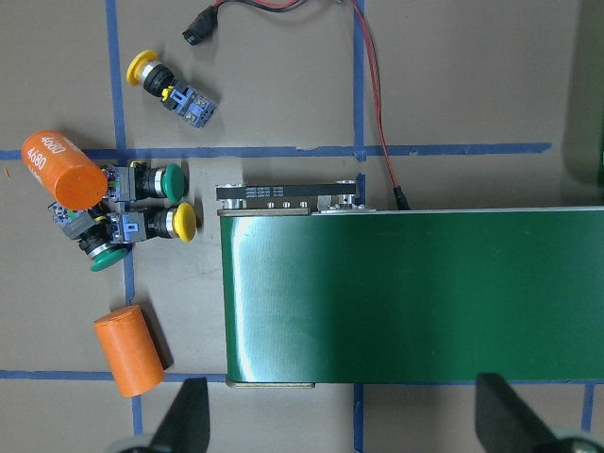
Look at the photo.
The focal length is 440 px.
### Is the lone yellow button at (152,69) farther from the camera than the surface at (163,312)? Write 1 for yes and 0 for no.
0

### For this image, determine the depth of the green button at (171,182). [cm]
41.5 centimetres

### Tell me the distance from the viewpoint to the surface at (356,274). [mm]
369 millimetres

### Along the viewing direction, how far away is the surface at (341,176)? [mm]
434 millimetres

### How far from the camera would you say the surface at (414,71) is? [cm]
41.8 centimetres

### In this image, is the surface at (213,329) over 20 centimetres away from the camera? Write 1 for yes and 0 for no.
1

